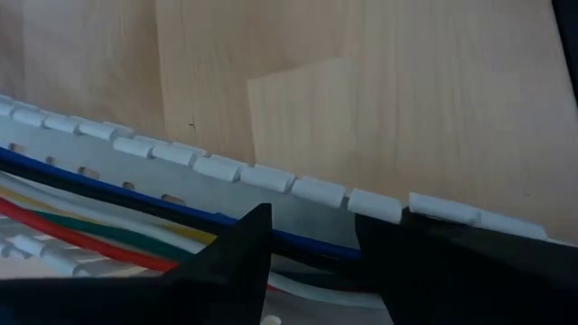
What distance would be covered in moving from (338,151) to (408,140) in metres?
0.03

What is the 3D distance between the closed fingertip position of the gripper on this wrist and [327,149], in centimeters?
2.6

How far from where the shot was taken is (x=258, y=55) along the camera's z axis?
0.12 metres

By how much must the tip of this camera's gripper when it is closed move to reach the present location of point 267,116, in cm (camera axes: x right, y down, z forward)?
(-2.0, -3.9, 0.9)

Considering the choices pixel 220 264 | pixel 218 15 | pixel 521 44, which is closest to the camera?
pixel 220 264

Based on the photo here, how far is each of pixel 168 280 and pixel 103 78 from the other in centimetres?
14.0

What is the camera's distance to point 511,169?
97 mm

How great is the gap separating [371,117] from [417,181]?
28 millimetres

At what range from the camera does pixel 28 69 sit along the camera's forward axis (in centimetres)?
15.1

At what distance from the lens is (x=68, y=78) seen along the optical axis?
144mm

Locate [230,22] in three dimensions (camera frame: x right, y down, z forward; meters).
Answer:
(-0.026, -0.062, 0.125)

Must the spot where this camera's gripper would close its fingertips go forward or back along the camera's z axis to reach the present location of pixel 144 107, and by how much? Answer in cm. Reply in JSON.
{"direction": "forward", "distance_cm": 2.3}

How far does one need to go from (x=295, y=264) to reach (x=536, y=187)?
8.5cm

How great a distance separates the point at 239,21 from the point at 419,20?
0.07 meters

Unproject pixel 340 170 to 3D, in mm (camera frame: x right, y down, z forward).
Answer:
(19, 2, 111)

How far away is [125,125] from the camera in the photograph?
0.442 feet

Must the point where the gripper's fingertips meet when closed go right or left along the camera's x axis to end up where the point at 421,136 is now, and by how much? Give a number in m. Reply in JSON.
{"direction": "right", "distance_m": 0.037}

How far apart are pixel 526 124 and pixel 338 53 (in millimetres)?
70

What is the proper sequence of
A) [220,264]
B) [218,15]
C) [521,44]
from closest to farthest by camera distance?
[220,264] < [521,44] < [218,15]

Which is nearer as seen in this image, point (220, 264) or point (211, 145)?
point (220, 264)

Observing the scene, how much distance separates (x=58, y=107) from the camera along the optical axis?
0.14 meters

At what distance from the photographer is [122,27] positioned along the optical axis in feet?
0.45

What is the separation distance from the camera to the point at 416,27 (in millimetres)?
108

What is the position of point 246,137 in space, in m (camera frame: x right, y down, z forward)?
(-0.019, -0.011, 0.120)

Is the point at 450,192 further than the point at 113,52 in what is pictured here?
No

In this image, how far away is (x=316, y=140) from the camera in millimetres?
114

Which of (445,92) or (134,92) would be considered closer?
(445,92)
